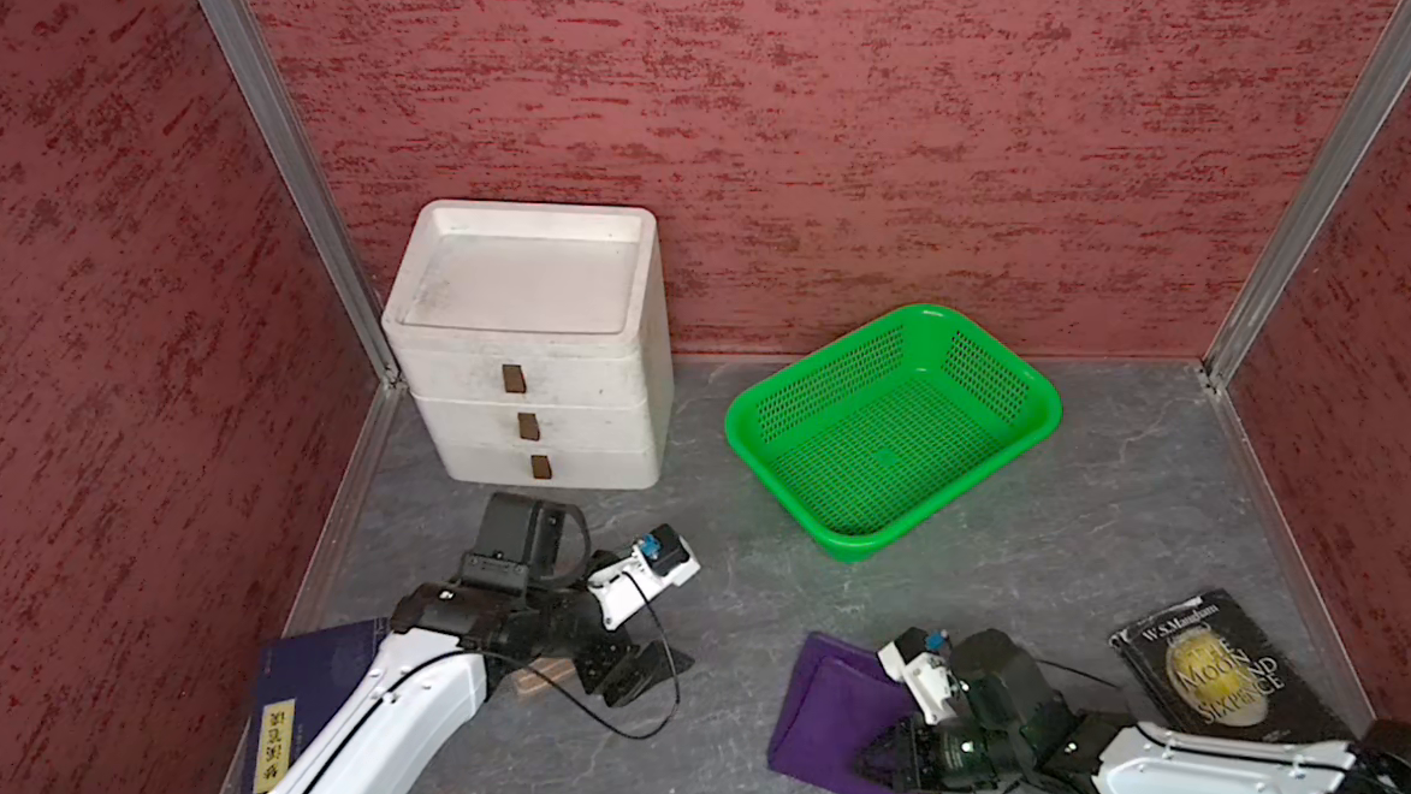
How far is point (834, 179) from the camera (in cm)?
104.0
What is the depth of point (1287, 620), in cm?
98.9
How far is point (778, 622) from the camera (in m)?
0.98
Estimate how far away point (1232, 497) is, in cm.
109.5
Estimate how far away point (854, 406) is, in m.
1.17
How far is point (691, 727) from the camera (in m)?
0.90
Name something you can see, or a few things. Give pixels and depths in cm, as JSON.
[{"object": "green plastic basket", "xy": [854, 438], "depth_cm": 114.1}, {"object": "white three-drawer box", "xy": [534, 342], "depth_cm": 90.3}]
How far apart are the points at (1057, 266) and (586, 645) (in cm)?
79.2
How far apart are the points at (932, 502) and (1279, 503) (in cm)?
52.2
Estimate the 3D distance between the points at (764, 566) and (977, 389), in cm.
38.4
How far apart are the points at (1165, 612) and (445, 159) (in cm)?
97.4
